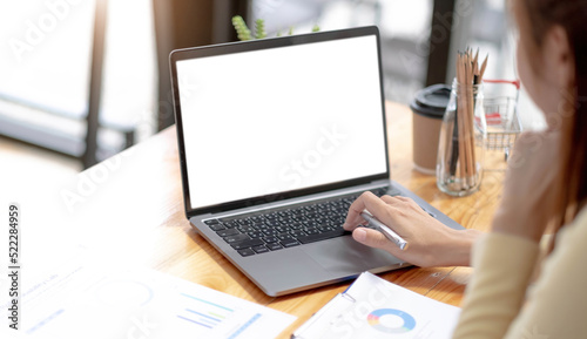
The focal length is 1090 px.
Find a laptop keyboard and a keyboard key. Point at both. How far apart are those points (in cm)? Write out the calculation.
Laptop keyboard: pixel (287, 224), depth: about 130.1 cm
Keyboard key: pixel (322, 236), depth: about 127.9 cm
Offset in the image plane: about 4.3 cm
Depth offset = 130.1 - 127.9 = 2.2 cm
Total distance = sqrt(offset in the image plane^2 + depth offset^2) = sqrt(4.3^2 + 2.2^2) = 4.8 cm
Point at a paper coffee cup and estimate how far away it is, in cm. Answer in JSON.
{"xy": [427, 124], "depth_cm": 149.3}
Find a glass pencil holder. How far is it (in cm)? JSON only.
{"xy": [461, 141], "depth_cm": 142.4}
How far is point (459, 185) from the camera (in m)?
1.445
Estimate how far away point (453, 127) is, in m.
1.421
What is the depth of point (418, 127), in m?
1.507
